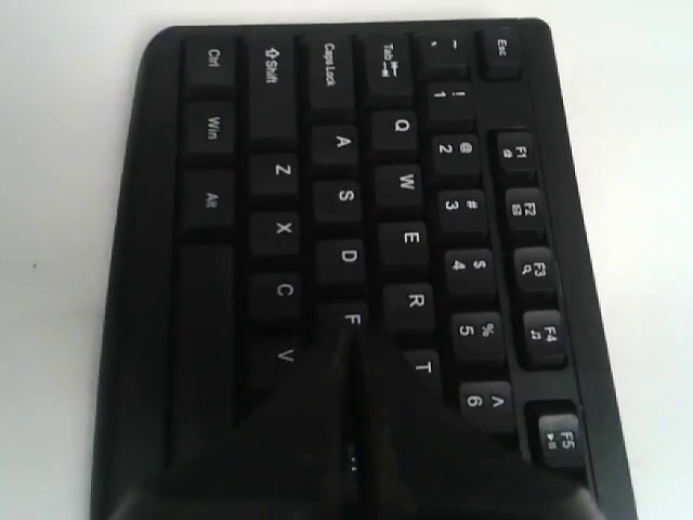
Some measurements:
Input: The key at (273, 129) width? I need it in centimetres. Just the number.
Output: 1.4
